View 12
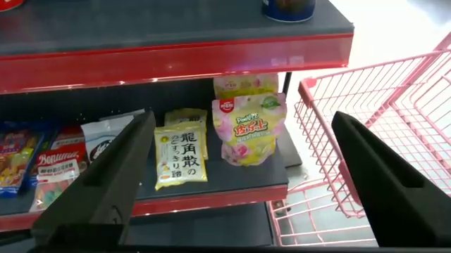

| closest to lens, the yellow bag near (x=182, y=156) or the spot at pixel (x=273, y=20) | the spot at pixel (x=273, y=20) |
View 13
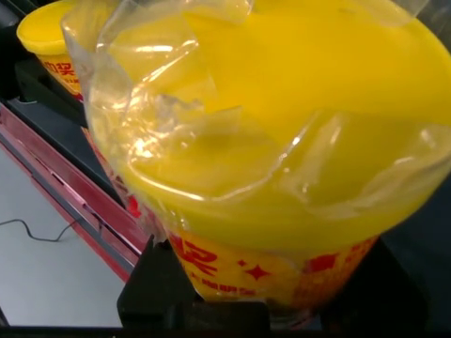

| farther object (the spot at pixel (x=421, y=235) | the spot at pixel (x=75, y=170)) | the spot at pixel (x=75, y=170) |
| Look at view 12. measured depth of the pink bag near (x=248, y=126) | 0.54 meters |
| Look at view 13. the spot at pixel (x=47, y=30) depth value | 0.17 meters |
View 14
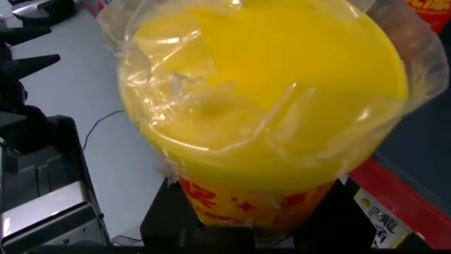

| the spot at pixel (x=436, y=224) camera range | 0.26 meters |
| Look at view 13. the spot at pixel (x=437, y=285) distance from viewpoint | 0.26 meters |
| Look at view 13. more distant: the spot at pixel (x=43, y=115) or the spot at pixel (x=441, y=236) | the spot at pixel (x=43, y=115) |
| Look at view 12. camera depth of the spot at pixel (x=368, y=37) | 2.02 meters |
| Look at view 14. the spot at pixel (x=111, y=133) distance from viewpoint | 1.49 meters |
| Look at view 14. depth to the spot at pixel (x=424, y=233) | 0.27 meters |
